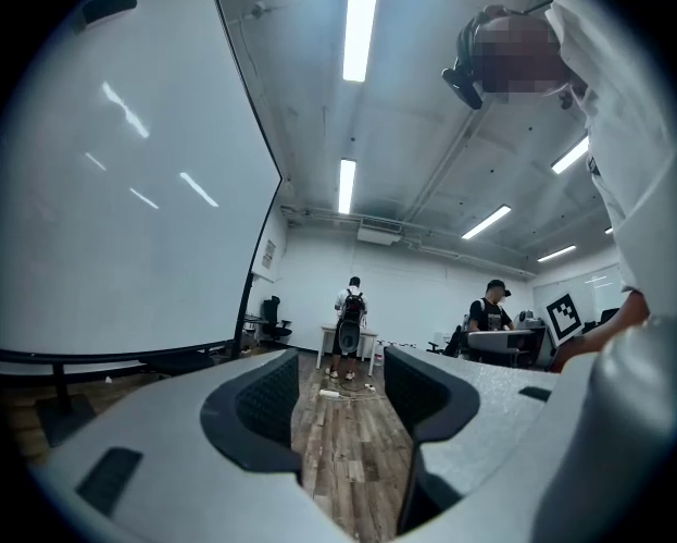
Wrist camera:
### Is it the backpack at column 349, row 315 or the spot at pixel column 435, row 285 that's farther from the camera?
The spot at pixel column 435, row 285

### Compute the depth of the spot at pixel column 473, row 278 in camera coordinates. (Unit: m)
Around 4.42 meters

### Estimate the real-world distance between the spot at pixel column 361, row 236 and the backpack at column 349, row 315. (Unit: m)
Around 2.30 meters

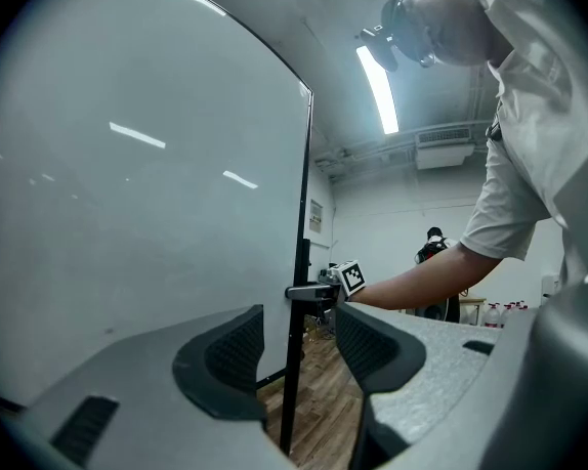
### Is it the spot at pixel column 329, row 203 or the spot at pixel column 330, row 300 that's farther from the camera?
The spot at pixel column 329, row 203

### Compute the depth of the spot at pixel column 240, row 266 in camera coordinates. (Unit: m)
Around 0.26 meters

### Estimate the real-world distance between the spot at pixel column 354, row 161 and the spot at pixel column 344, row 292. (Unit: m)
Around 3.16 meters

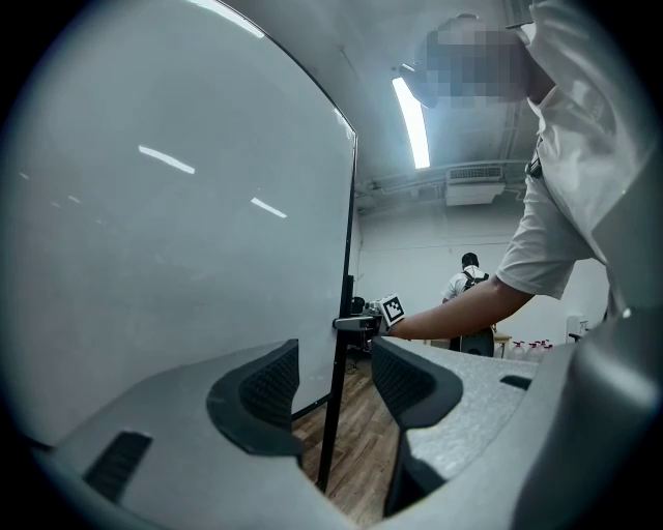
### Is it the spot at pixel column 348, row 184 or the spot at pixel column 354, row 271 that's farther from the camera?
The spot at pixel column 354, row 271

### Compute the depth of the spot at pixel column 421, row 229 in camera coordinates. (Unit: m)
Around 3.06 meters

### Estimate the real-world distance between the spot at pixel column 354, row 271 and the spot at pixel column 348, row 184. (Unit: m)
Around 3.04 meters

